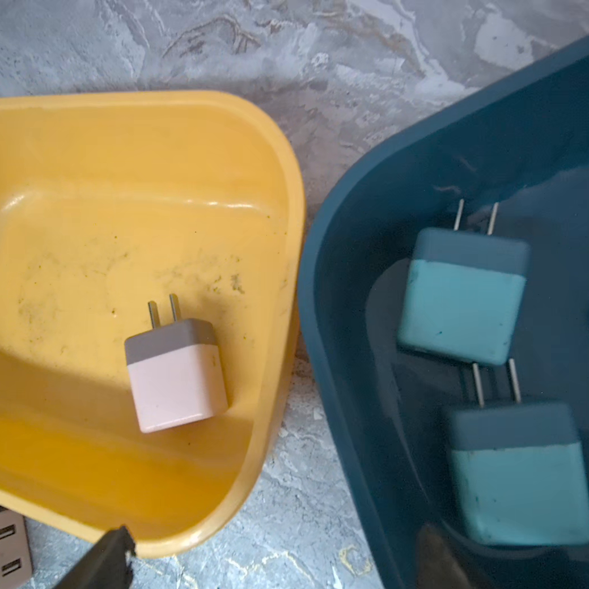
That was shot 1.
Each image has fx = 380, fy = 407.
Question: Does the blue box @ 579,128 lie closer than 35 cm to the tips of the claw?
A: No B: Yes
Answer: B

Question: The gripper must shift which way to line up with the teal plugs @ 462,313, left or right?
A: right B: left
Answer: A

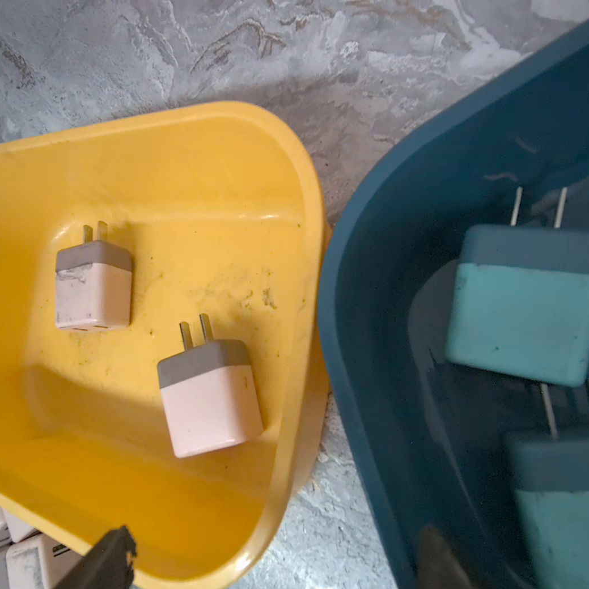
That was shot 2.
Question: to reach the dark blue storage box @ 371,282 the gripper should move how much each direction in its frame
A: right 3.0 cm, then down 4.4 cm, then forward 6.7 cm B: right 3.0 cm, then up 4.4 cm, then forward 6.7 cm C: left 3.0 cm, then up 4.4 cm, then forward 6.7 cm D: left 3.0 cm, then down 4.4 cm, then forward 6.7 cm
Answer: B

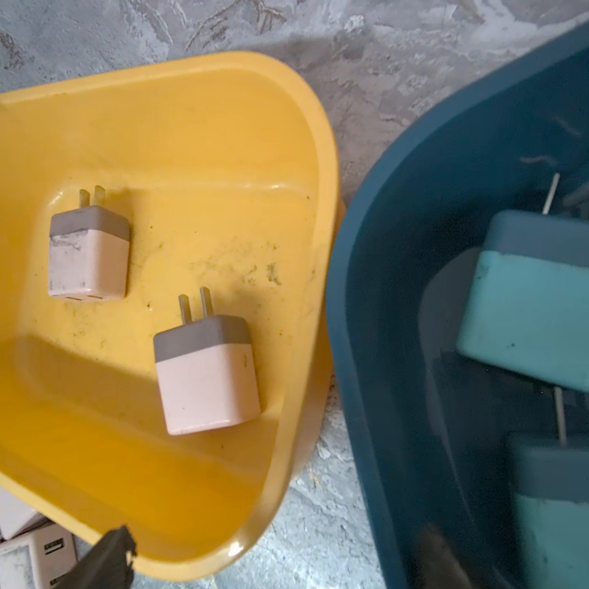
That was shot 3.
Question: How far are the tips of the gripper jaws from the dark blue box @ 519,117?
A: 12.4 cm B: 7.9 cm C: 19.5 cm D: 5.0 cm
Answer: A

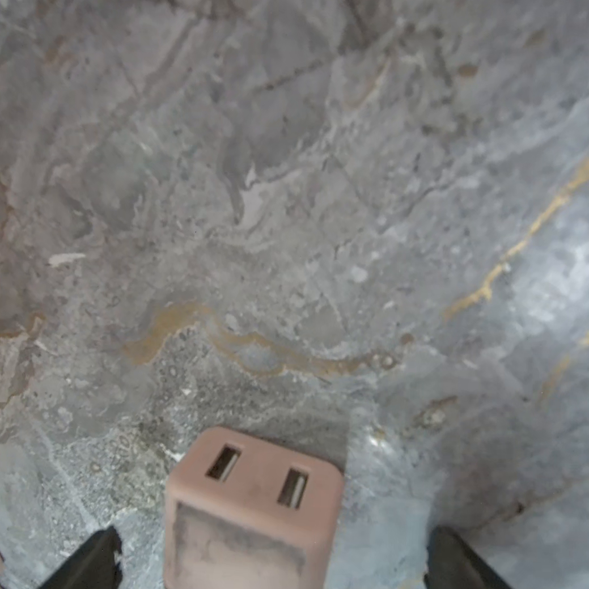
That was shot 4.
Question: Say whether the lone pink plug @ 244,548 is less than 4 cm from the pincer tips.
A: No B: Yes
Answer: B

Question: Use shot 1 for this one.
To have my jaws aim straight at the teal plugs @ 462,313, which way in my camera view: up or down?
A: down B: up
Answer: B

